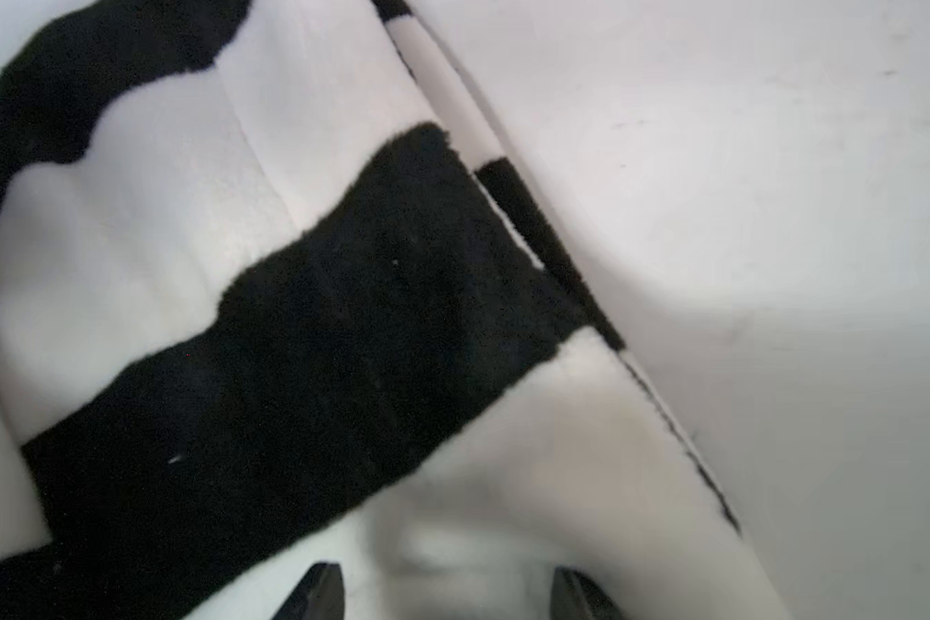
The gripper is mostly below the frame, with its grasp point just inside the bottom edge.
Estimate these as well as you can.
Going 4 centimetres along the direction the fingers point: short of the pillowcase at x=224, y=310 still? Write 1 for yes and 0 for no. 1
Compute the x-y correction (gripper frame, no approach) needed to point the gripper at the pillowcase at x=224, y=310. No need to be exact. The gripper should go 6 centimetres to the left and 3 centimetres up.
